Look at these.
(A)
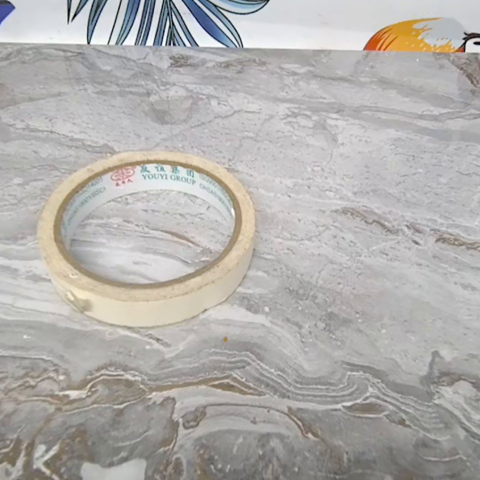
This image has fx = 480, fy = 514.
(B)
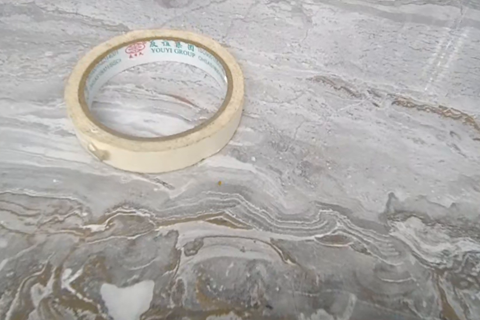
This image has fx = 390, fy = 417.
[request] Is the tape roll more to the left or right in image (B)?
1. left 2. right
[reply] 1. left
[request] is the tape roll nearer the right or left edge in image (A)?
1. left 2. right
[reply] 1. left
